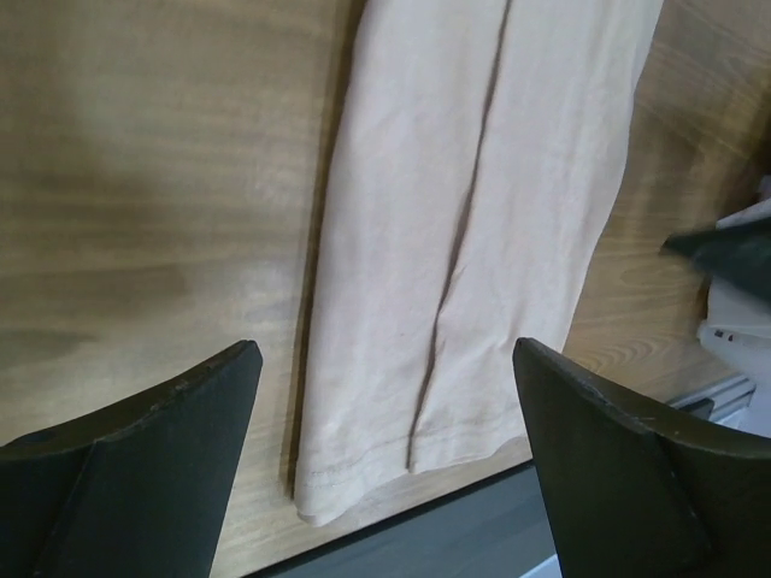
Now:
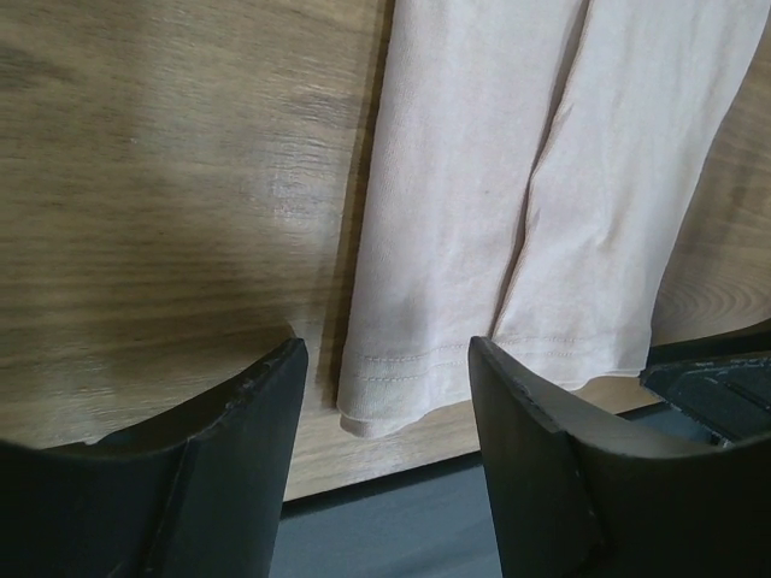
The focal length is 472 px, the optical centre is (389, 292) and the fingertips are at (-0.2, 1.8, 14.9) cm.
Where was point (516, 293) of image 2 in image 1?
[431, 399]
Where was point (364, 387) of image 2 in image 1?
[312, 493]
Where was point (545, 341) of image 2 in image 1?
[459, 425]
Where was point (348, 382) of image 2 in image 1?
[301, 489]
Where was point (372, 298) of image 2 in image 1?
[315, 432]
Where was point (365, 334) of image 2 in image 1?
[311, 457]
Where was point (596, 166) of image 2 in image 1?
[492, 297]
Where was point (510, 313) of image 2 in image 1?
[427, 413]
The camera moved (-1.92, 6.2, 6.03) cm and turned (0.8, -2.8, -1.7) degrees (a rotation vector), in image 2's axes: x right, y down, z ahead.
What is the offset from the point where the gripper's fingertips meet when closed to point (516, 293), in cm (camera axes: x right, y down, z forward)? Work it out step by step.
Match in image 1: (431, 399)
Lens distortion: small
With the camera's turn undone = (431, 399) rotated by (-0.8, 2.8, 1.7) degrees = (451, 408)
Parallax in y = 408 − 293 = 115 px
Pixels from centre = 408 − 292 = 116 px
Depth = (focal length × move down − pixels from centre × move ahead) / parallax = (472 × 6.2 − 116 × 6.03) / 115 = (2926.4 − 699.48) / 115 = 2226.92 / 115 = 19.4 cm
Right of the camera = (x − centre x) × depth / focal length = (516 − 389) × 19.4 / 472 = 5.2 cm
Down from the camera = (y − centre y) × depth / focal length = (293 − 292) × 19.4 / 472 = 0.0 cm
Offset = (right, down, depth) − fingertips = (5.2, 0.0, 19.4) − (-0.2, 1.8, 14.9) = (5.4, -1.8, 4.5) cm
Would closing now pinch that exact spot? no
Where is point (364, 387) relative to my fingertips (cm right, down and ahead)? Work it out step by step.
Match in image 1: (312, 493)
Lens distortion: small
With the camera's turn undone = (312, 493) rotated by (-0.8, 2.8, 1.7) degrees = (329, 497)
Parallax in y = 497 − 387 = 110 px
Pixels from centre = 497 − 292 = 205 px
Depth = (focal length × move down − pixels from centre × move ahead) / parallax = (472 × 6.2 − 205 × 6.03) / 110 = (2926.4 − 1236.15) / 110 = 1690.25 / 110 = 15.4 cm
Right of the camera = (x − centre x) × depth / focal length = (364 − 389) × 15.4 / 472 = -0.8 cm
Down from the camera = (y − centre y) × depth / focal length = (387 − 292) × 15.4 / 472 = 3.1 cm
Offset = (right, down, depth) − fingertips = (-0.8, 3.1, 15.4) − (-0.2, 1.8, 14.9) = (-0.6, 1.3, 0.5) cm
Would closing now pinch that exact spot? maybe
